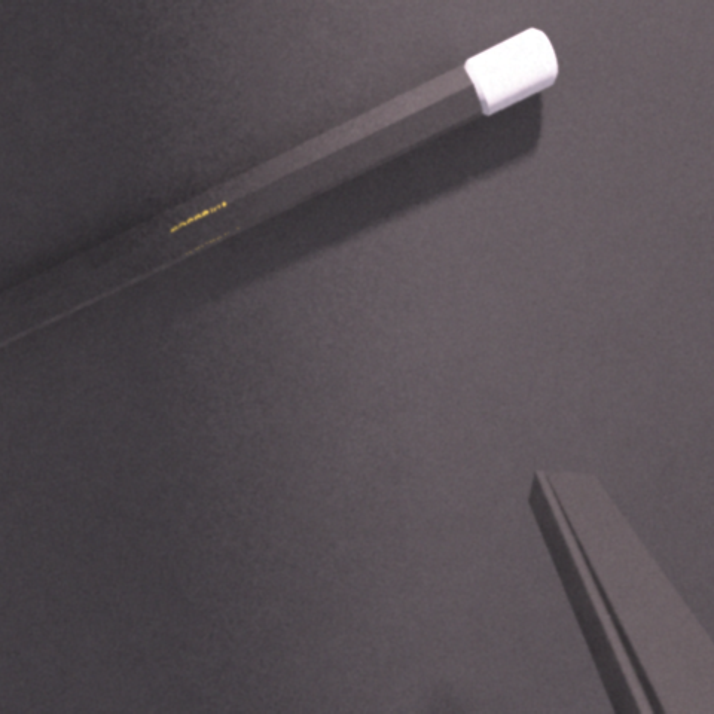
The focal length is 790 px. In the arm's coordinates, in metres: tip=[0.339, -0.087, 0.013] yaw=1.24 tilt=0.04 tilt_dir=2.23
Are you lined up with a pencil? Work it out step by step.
Pencil: pixel (249, 200)
Going straight down, the gripper lands at: (204, 270)
Offset right in the picture ≈ 0.009 m
Offset up in the picture ≈ 0.018 m
Picture right, in the arm's axes = (cos(yaw), sin(yaw)) = (cos(1.24), sin(1.24)) = (0.325, 0.946)
Picture up, in the arm's axes = (-sin(yaw), cos(yaw)) = (-0.946, 0.325)
Move = offset right · picture right + offset up · picture up = 0.009 · (0.325, 0.946) + 0.018 · (-0.946, 0.325) = (-0.014, 0.014) m
Goal = tip + move = (0.339, -0.087) + (-0.014, 0.014) = (0.325, -0.073) m
Distance to move = √((-0.014)² + 0.014²) = 0.01980 m
Lined up (within 0.02 m)? 0.01980 < 0.02, so yes
